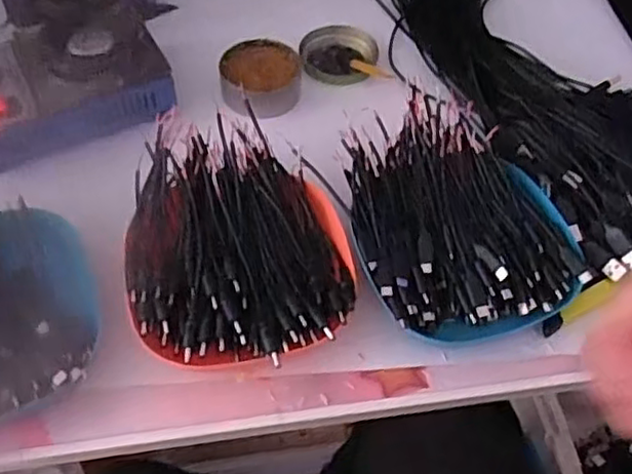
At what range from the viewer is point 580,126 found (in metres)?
0.504

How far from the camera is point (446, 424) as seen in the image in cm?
41.7

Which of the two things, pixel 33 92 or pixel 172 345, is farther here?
pixel 33 92

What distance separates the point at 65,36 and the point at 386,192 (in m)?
0.266

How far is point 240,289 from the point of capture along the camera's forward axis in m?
0.418

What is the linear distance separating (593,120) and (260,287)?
281 millimetres

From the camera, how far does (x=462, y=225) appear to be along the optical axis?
451mm

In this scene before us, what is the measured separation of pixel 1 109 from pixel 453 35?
14.05 inches

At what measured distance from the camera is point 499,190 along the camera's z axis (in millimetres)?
469

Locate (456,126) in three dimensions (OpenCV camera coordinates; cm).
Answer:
(9.9, -7.8, 48.5)

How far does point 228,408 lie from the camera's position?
1.363 ft

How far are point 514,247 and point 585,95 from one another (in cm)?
16.7

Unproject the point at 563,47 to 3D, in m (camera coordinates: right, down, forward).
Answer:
(0.216, -0.165, 0.596)

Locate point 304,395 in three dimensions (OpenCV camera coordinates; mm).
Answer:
(-7, 95, 413)

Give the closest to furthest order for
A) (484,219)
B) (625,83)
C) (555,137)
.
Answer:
(484,219) < (555,137) < (625,83)

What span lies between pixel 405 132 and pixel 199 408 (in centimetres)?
23.1

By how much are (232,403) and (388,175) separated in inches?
7.11

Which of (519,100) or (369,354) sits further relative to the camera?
(519,100)

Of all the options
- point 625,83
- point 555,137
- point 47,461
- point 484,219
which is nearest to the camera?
point 47,461

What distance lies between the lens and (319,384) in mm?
417

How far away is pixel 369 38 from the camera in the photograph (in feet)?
1.958

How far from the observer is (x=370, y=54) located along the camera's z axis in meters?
0.591

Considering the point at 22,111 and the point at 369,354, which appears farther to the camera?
the point at 22,111
